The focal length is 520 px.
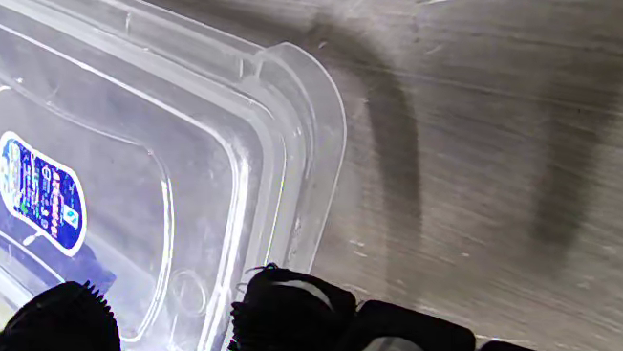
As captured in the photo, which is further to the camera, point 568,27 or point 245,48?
point 245,48

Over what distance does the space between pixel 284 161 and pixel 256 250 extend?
3.3cm

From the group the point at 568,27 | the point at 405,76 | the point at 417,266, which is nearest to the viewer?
the point at 568,27

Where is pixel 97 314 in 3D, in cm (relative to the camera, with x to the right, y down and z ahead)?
(-4.7, 3.1, 10.8)

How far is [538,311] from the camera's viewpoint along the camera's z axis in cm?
14.9

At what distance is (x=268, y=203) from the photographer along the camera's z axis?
0.499 ft

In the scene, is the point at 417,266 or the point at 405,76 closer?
the point at 405,76

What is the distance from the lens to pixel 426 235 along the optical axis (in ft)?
0.510

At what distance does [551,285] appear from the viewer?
0.142 meters

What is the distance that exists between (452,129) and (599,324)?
6.0 cm

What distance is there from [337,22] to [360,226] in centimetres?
6.4

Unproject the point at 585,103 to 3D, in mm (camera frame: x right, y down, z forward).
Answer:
(50, -13, 113)

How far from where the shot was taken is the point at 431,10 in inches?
4.62

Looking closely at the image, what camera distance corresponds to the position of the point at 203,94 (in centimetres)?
13.6

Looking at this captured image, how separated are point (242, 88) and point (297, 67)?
0.015m

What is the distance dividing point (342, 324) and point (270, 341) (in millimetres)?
15

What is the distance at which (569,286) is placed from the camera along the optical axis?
5.47 inches

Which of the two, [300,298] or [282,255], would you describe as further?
[282,255]

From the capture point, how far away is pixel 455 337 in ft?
0.342

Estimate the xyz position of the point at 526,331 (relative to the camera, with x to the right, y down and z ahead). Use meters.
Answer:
(0.058, 0.044, 0.156)

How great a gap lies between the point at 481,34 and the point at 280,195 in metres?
0.064

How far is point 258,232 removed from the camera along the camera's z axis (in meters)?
0.158

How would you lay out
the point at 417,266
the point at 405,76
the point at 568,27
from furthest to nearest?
the point at 417,266
the point at 405,76
the point at 568,27
